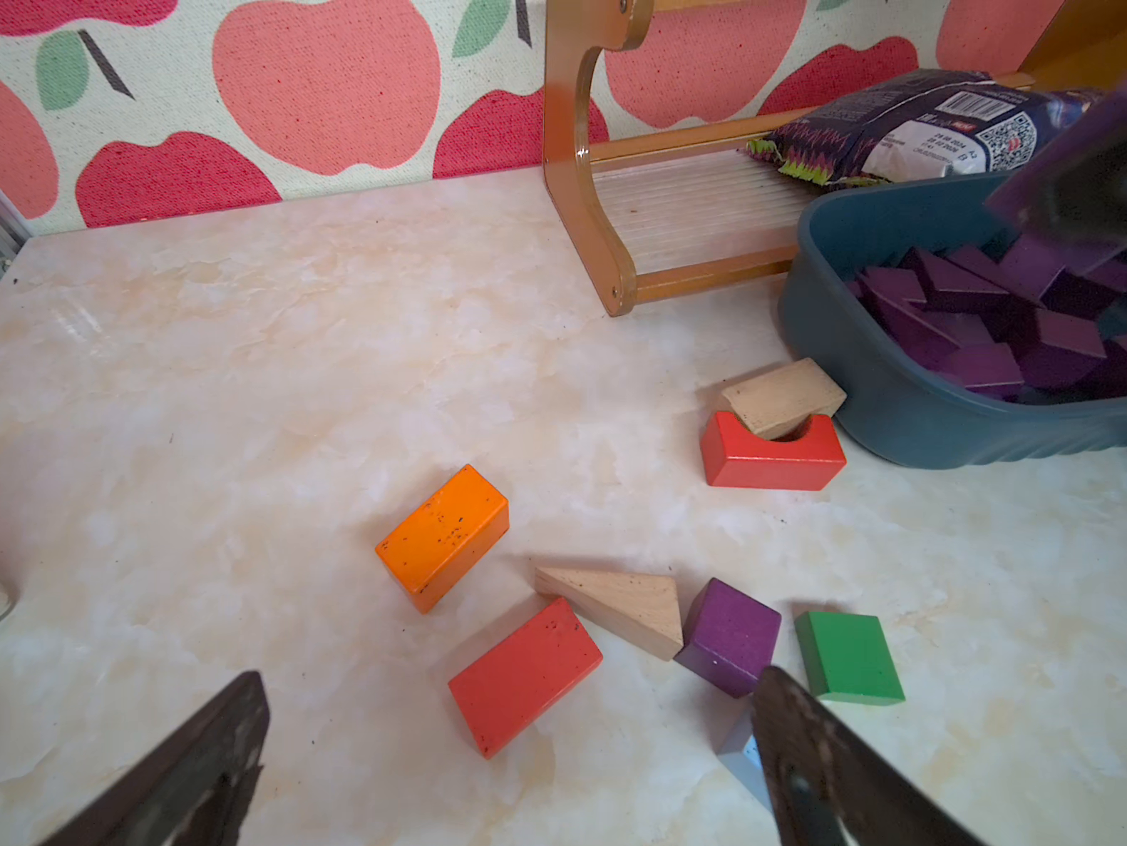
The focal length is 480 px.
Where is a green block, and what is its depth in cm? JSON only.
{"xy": [849, 655], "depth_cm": 19.6}
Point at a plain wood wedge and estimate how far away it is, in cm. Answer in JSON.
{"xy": [620, 604], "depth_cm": 19.9}
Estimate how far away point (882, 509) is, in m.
0.247
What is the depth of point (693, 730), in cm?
19.7
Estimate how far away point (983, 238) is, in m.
0.304
